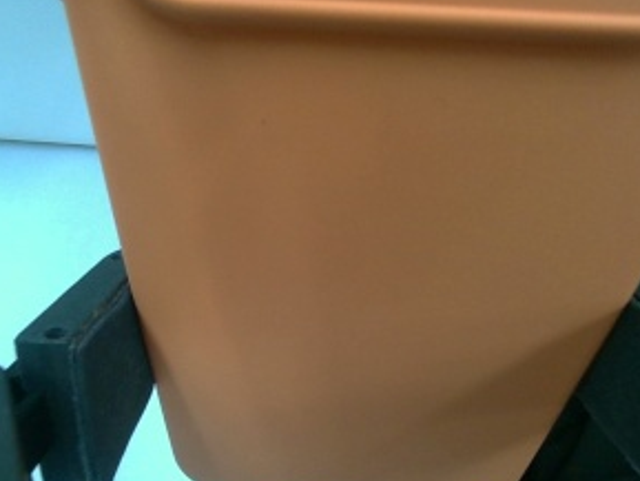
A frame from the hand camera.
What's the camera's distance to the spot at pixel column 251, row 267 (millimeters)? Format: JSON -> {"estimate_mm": 62}
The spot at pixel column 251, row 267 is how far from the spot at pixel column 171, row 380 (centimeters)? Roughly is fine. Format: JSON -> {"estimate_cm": 3}
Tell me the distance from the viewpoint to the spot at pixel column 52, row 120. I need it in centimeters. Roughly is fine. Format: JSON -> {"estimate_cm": 23}
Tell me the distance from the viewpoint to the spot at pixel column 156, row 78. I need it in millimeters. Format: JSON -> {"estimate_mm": 47}
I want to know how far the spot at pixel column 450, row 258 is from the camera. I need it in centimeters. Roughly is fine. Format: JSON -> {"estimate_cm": 6}
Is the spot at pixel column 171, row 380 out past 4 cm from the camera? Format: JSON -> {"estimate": true}
